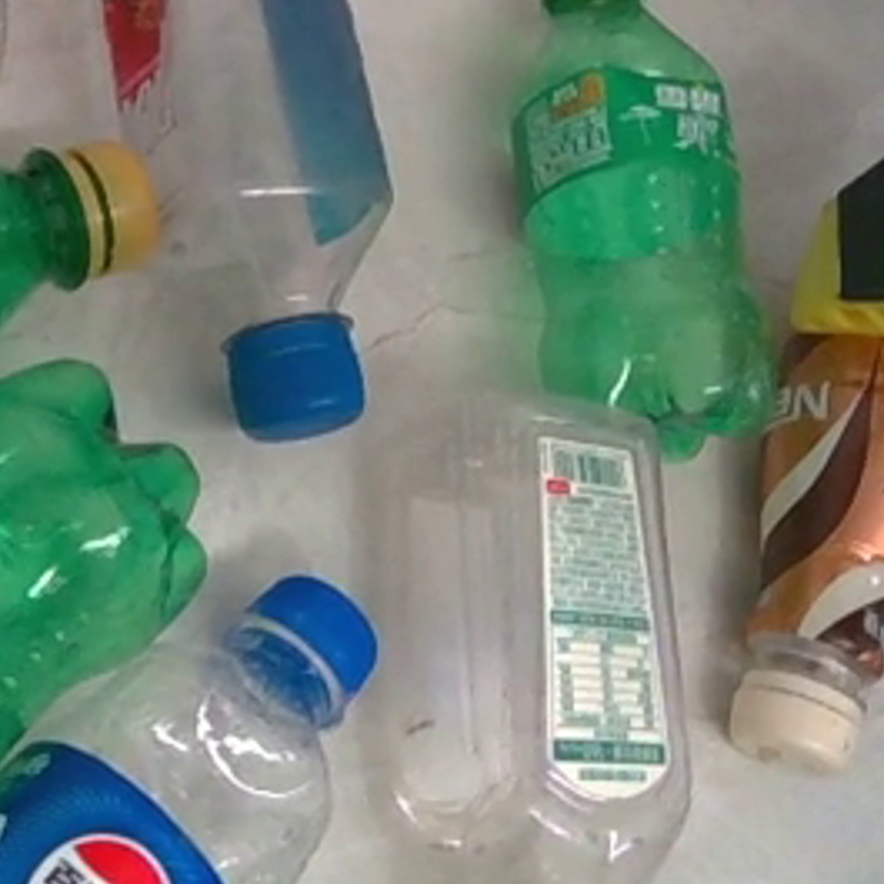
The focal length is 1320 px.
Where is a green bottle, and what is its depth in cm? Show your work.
Pixel: (635, 211)
Edges: (521, 210), (738, 174)
Apparent span = sqrt((738 - 521)^2 + (210 - 174)^2) = 220 px
True span ≈ 6.0 cm
Depth = focal length * true span / apparent span = 1320 * 6.0 / 220 = 36.0 cm
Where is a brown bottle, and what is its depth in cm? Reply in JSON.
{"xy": [858, 548], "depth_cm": 35.4}
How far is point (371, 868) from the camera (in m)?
0.30
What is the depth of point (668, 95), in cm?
35.8
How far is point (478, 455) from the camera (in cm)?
29.6
